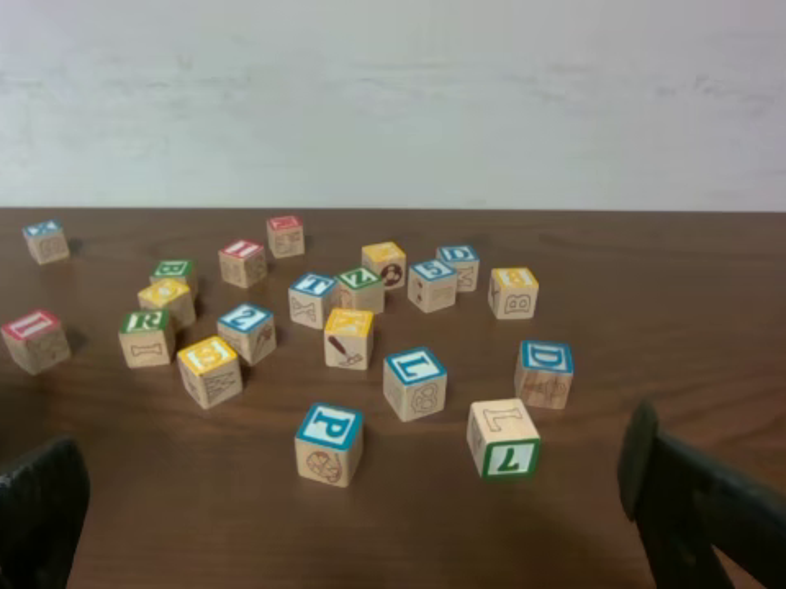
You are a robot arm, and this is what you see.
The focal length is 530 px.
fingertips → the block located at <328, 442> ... 19.1 cm
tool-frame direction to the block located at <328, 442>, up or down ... down
